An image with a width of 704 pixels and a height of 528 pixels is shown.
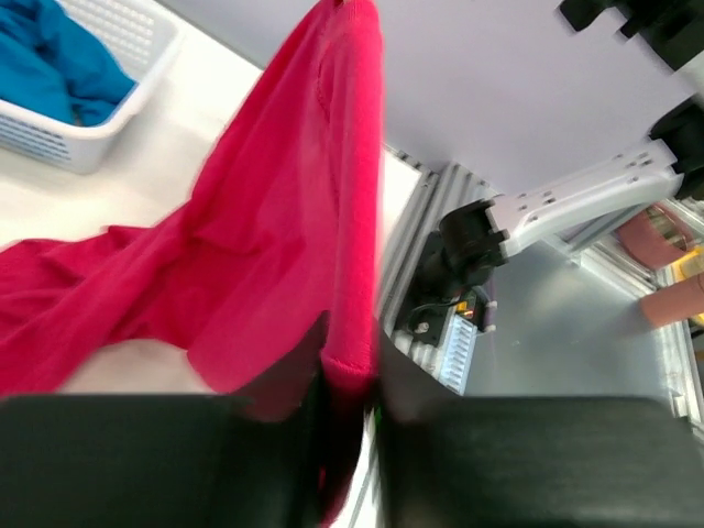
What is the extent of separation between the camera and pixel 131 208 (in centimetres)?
49.9

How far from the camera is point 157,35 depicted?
563 millimetres

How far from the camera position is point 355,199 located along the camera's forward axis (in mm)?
112

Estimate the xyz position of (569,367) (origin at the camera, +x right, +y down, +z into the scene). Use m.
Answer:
(0.332, 0.154, 0.655)

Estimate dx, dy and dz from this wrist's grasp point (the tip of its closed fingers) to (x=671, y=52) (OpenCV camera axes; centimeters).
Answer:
(21.4, -16.3, 13.4)

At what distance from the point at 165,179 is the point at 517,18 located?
0.559 metres

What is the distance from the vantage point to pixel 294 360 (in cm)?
9.8

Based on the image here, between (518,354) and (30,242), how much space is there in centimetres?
61.9

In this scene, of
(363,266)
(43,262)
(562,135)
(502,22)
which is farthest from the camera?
(562,135)

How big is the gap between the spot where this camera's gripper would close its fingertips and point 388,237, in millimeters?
511

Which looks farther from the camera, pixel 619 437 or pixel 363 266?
pixel 363 266

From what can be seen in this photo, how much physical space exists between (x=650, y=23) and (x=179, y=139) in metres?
0.530

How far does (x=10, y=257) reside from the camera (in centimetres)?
41.3

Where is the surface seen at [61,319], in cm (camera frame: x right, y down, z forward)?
(-26.3, 4.6, 38.2)

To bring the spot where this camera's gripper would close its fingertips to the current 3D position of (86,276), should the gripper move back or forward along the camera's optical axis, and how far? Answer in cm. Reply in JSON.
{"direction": "forward", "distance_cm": 26.6}

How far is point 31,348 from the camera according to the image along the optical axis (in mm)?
372

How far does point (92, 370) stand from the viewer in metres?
0.394

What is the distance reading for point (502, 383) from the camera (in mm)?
585

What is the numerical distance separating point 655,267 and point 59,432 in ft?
3.654

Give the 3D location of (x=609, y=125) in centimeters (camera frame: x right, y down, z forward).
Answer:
(42.3, -23.4, 70.1)

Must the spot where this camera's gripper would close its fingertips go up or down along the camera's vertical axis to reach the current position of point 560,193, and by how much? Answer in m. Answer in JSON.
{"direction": "up", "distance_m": 0.104}

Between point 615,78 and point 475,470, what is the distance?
78.9cm

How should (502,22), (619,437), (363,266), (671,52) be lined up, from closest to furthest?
(619,437) → (363,266) → (671,52) → (502,22)

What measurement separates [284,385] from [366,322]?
1.07 inches

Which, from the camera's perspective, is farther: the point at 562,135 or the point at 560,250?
the point at 560,250

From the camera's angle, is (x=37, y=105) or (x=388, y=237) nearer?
(x=37, y=105)

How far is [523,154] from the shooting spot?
30.74 inches
